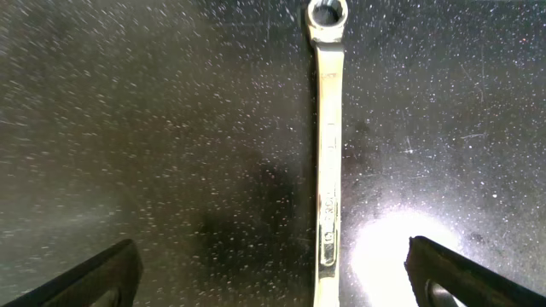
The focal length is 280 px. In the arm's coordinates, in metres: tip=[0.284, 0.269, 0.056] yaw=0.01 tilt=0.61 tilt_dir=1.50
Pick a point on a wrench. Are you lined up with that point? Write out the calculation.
Wrench: at (328, 76)
Spot straight below the gripper: (268, 235)
Error right in the picture ≈ 0.030 m
Error up in the picture ≈ 0.084 m
Picture right, in the arm's axes = (cos(yaw), sin(yaw)) = (cos(0.01), sin(0.01)) = (1.000, 0.010)
Picture up, in the arm's axes = (-sin(yaw), cos(yaw)) = (-0.010, 1.000)
Move = error right × picture right + error up × picture up = 0.030 × (1.000, 0.010) + 0.084 × (-0.010, 1.000) = (0.029, 0.084) m
Target = tip + move = (0.284, 0.269) + (0.029, 0.084) = (0.313, 0.353) m
Length of the move = √(0.029² + 0.084²) = 0.089 m
Lined up (within 0.02 m)? 0.089 ≥ 0.02, so no
